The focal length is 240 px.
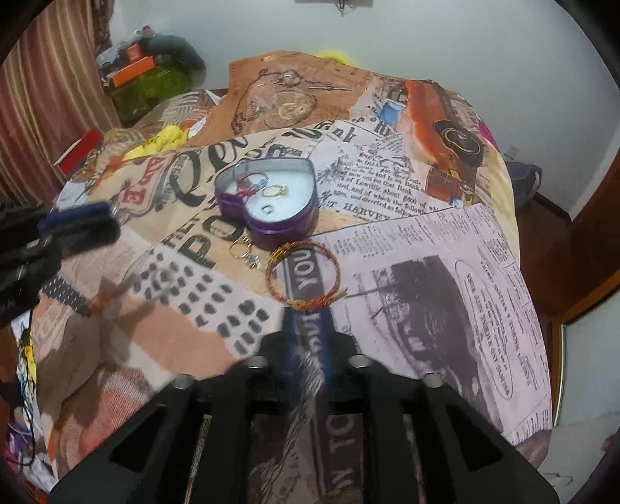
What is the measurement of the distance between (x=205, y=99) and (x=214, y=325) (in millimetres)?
1019

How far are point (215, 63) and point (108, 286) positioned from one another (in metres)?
1.69

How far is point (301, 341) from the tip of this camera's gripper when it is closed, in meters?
0.03

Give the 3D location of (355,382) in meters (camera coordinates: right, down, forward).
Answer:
(0.019, 0.044, 0.074)

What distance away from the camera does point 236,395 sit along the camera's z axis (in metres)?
0.06

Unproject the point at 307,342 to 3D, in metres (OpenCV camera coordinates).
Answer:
(0.003, 0.056, 0.149)

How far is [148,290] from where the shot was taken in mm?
164

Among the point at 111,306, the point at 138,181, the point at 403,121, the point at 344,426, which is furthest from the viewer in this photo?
the point at 403,121

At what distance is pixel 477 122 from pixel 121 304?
81.6 centimetres

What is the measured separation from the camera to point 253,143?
333 millimetres

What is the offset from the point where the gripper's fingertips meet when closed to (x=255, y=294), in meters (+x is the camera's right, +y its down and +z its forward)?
(-0.036, -0.008, 0.047)

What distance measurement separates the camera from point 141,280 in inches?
6.64

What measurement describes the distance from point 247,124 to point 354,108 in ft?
0.81

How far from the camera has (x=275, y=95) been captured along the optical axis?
1.596ft

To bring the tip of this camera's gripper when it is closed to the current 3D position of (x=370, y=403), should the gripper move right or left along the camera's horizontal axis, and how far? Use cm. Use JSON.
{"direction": "right", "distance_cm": 1.9}

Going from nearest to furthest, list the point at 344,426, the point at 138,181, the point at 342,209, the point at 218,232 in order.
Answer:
the point at 344,426
the point at 218,232
the point at 342,209
the point at 138,181

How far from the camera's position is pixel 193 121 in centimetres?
77.0

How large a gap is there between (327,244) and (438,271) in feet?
0.33

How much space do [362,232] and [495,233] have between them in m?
0.17

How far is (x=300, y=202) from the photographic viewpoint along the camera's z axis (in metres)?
0.21

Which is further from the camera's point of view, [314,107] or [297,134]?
[314,107]

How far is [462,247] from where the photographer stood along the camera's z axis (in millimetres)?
198

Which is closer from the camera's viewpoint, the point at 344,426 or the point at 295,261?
the point at 344,426

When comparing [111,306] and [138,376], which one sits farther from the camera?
[111,306]

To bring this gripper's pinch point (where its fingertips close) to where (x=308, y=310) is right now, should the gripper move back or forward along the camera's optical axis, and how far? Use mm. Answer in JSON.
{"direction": "forward", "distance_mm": 38}

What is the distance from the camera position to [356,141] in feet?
1.11

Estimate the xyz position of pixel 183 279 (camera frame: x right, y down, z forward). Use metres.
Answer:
(-0.096, 0.019, 0.177)
